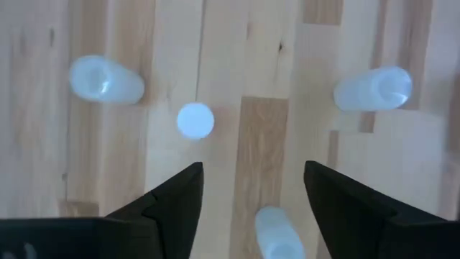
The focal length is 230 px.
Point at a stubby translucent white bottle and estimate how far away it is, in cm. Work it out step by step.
Location: (278, 240)
Edges: (258, 243), (293, 229)
Apparent size = √((293 - 258)² + (243 - 229)²) = 38 px
True size ≈ 3.1 cm
Distance from the camera = focal length · true size / apparent size = 230 · 3.1 / 38 = 18.8 cm
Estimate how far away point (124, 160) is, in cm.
22.6
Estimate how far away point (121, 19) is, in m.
0.22
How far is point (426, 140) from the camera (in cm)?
23.1
